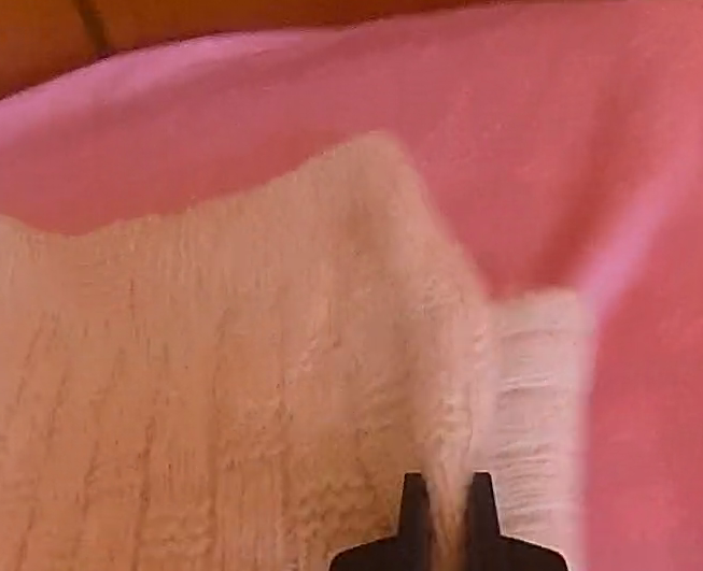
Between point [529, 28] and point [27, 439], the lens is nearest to point [27, 439].
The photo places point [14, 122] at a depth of 42.5 centimetres.
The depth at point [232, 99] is 34.7 centimetres.
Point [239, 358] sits 15.3 centimetres from the camera.
